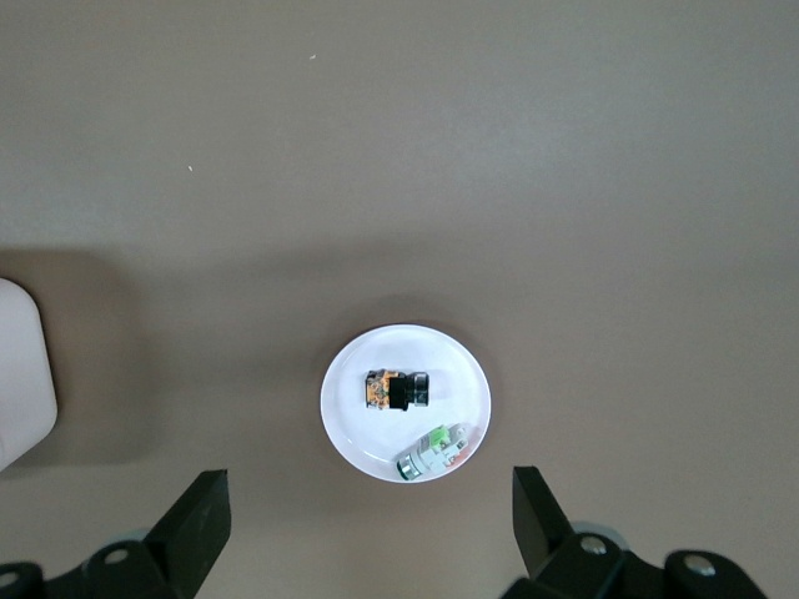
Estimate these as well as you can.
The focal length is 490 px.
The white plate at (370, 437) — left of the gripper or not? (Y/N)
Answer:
Y
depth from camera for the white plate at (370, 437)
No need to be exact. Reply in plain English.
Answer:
The camera is 548 mm from the white plate at (370, 437).
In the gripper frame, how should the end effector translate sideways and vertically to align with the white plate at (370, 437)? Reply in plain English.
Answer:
In the gripper frame, pointing the fingers straight at the white plate at (370, 437) calls for a shift of 22 mm left and 138 mm down.
